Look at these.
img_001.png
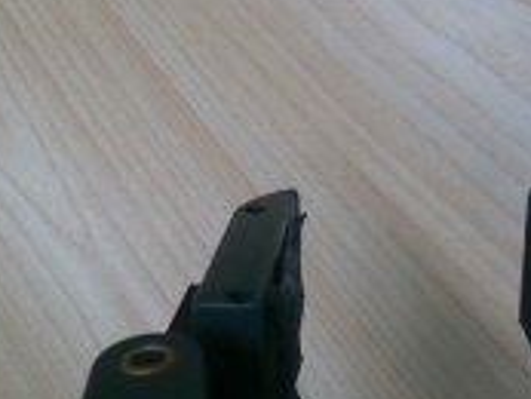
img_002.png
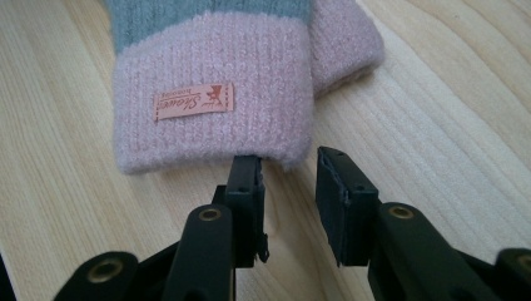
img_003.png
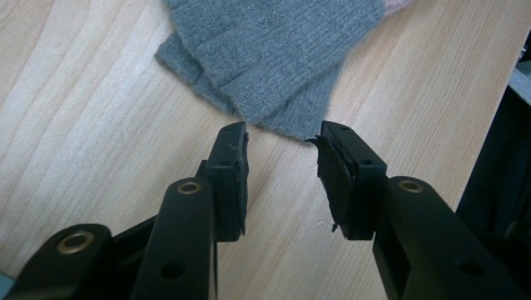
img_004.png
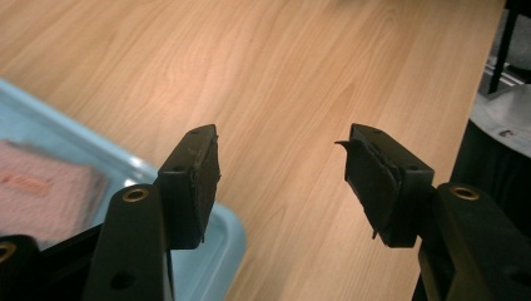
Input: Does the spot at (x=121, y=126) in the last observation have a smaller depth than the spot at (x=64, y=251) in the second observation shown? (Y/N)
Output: N
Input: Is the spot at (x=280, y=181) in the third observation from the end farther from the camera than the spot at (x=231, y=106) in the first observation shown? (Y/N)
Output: N
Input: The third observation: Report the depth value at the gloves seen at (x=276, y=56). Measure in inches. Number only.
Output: 5.8
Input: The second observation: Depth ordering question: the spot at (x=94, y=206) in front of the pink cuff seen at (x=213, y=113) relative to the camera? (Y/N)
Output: N
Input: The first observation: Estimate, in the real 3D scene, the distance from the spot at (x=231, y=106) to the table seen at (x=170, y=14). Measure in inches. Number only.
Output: 1.2
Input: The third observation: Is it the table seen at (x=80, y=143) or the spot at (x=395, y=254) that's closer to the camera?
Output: spot at (x=395, y=254)
